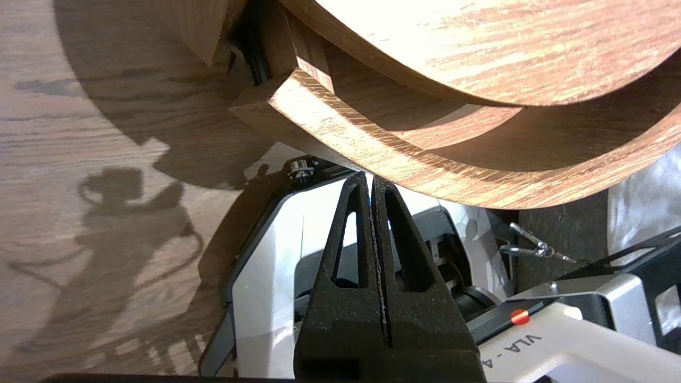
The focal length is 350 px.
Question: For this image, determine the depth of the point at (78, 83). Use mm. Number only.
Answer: 610

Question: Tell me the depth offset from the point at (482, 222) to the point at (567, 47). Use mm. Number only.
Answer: -479

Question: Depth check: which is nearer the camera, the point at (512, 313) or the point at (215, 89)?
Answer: point at (512, 313)

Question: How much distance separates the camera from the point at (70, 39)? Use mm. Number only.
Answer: 600

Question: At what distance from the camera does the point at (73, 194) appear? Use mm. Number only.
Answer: 627

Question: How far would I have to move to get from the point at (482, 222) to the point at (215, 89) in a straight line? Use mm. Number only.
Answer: 570

